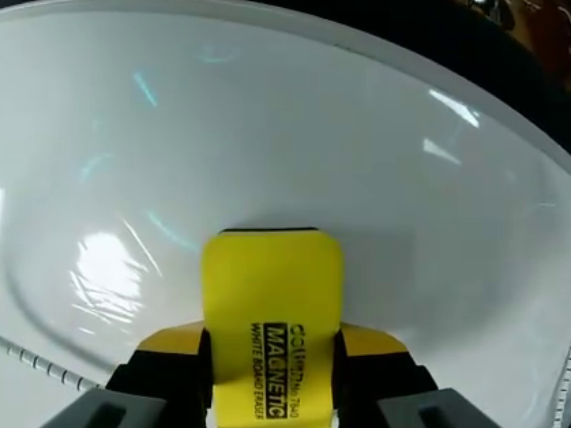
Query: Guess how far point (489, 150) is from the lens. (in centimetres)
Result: 12.9
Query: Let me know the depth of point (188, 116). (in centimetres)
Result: 11.8
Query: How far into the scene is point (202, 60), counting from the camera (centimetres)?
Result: 11.9
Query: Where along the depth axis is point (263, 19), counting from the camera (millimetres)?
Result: 120
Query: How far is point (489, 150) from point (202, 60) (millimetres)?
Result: 160
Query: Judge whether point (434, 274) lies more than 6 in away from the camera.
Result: no
